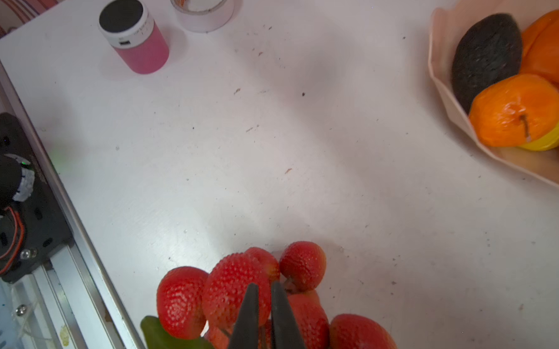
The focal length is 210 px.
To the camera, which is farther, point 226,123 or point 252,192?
point 226,123

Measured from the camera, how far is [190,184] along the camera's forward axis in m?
0.240

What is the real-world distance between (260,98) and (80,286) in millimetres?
282

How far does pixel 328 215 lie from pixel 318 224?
1.5 centimetres

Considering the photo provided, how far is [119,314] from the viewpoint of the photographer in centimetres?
20.0

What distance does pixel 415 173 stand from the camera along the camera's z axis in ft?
0.824

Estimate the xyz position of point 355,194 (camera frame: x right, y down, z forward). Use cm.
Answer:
(8.3, 2.1, 24.2)

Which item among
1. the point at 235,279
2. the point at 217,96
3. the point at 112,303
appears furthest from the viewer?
the point at 217,96

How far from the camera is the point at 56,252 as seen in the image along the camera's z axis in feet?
0.698

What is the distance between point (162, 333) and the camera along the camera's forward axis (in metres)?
0.124

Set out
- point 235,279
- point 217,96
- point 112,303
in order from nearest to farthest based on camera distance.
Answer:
point 235,279 → point 112,303 → point 217,96

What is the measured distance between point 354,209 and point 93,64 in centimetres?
40.0

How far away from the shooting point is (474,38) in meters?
0.233

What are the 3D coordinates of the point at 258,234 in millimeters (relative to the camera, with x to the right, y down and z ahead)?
(-24, 60, 227)

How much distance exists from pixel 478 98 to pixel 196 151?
29.5 centimetres

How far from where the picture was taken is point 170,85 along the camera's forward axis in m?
0.278

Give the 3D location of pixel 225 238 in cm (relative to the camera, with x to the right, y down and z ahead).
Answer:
(-5.9, 6.5, 22.4)

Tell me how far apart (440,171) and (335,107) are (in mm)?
134

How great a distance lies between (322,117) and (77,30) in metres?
0.395

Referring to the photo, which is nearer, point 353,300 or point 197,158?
point 353,300

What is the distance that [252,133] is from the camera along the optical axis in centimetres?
26.0

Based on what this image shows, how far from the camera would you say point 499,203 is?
244 millimetres
